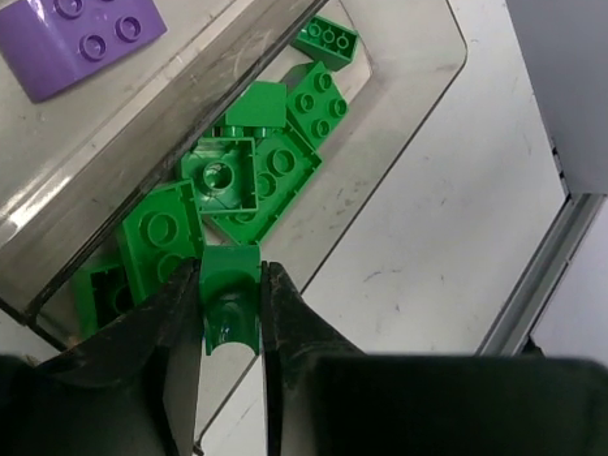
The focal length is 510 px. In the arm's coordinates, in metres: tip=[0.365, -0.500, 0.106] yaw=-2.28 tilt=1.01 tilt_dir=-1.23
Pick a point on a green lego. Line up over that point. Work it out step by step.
Green lego: at (233, 317)
Spot straight below the gripper: (233, 272)
Gap right in the image ≈ -0.007 m
Gap up in the image ≈ -0.010 m
Image right, in the arm's axes = (cos(yaw), sin(yaw)) = (cos(-2.28), sin(-2.28)) = (-0.651, -0.759)
Image up, in the arm's axes = (-sin(yaw), cos(yaw)) = (0.759, -0.651)
Move = gap right × image right + gap up × image up = -0.007 × (-0.651, -0.759) + (-0.010) × (0.759, -0.651) = (-0.003, 0.012) m
Goal = tip + move = (0.365, -0.500) + (-0.003, 0.012) = (0.362, -0.488) m
Distance to move = √((-0.003)² + 0.012²) = 0.012 m
Lined up before moving (within 0.02 m)? 0.012 < 0.02, so yes
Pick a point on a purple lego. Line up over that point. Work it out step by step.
Purple lego: at (81, 20)
Spot straight below the gripper: (233, 272)
Gap right in the image ≈ -0.022 m
Gap up in the image ≈ 0.084 m
Image right, in the arm's axes = (cos(yaw), sin(yaw)) = (cos(-2.28), sin(-2.28)) = (-0.651, -0.759)
Image up, in the arm's axes = (-sin(yaw), cos(yaw)) = (0.759, -0.651)
Move = gap right × image right + gap up × image up = -0.022 × (-0.651, -0.759) + 0.084 × (0.759, -0.651) = (0.078, -0.038) m
Goal = tip + move = (0.365, -0.500) + (0.078, -0.038) = (0.443, -0.538) m
Distance to move = √(0.078² + (-0.038)²) = 0.087 m
Lined up before moving (within 0.02 m)? 0.087 ≥ 0.02, so no
